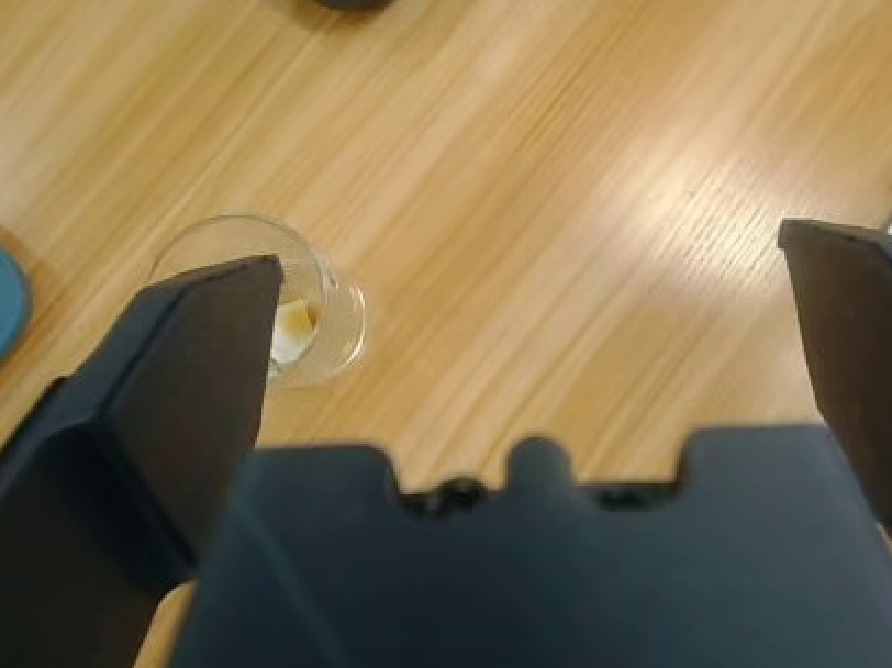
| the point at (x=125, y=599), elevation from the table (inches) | 9.9 |
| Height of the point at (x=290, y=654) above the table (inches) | 11.5 |
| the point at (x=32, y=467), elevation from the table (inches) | 10.5 |
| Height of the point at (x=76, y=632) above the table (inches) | 10.3 |
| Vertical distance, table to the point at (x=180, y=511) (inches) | 9.8 |
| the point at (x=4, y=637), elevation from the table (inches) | 10.6 |
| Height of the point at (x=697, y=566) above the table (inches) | 11.3 |
